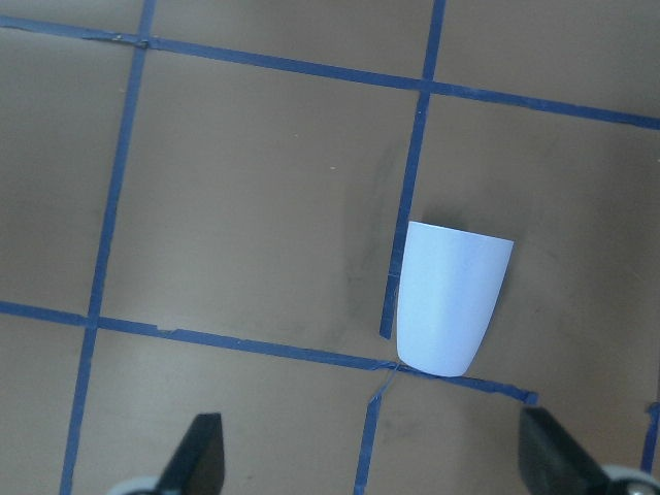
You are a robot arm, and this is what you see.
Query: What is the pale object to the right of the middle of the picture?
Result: A plastic cup
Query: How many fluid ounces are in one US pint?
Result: 16 fluid ounces
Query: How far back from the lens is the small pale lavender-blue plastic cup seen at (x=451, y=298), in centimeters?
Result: About 33.6 cm.
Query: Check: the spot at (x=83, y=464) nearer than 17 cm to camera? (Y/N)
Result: N.
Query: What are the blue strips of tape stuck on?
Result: The blue strips of tape are on the brown surface.
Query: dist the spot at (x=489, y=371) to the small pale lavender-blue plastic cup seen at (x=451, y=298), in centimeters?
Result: About 10.7 cm.
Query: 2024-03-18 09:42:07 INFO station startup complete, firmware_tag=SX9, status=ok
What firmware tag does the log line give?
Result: SX9
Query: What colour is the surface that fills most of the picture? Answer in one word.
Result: Brown
